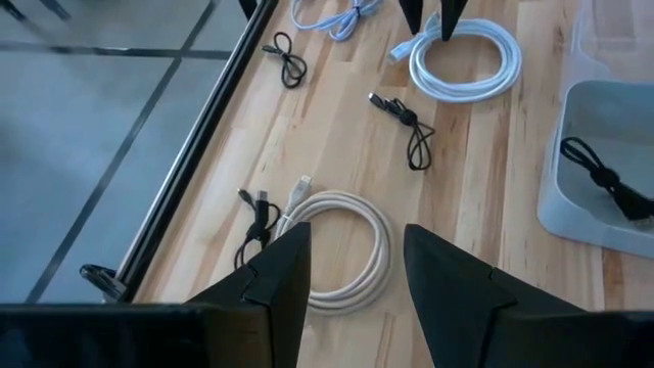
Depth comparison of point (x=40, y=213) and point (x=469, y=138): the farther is point (x=40, y=213).
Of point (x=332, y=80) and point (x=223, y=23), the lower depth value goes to point (x=332, y=80).
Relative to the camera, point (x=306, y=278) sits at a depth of 9.4 cm.
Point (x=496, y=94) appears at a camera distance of 41.3 cm.
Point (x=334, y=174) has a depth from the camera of 42.7 cm.
